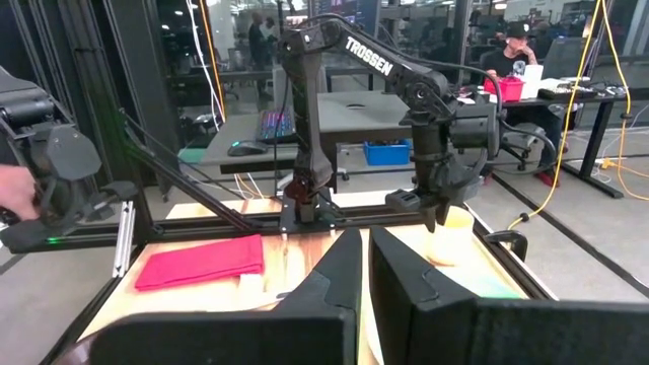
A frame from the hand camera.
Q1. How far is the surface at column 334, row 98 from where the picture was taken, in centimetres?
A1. Depth: 142.3 cm.

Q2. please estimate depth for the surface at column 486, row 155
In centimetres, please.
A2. Around 48.9 cm.

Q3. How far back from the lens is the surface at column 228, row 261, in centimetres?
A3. 64.2 cm or so.

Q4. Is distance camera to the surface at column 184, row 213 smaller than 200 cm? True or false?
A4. true

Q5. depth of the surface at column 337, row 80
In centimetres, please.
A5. Approximately 342.9 cm.

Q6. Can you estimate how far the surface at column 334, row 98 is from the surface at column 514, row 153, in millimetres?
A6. Approximately 2451 mm.

